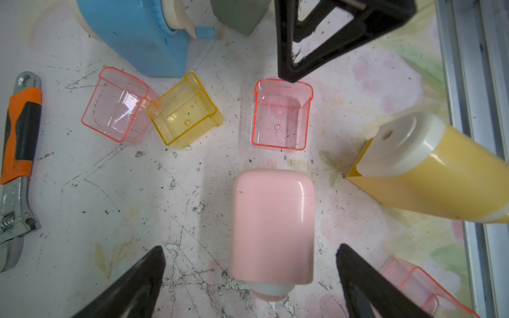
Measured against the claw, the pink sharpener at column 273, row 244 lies right.
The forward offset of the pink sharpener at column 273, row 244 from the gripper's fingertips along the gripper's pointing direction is 1cm.
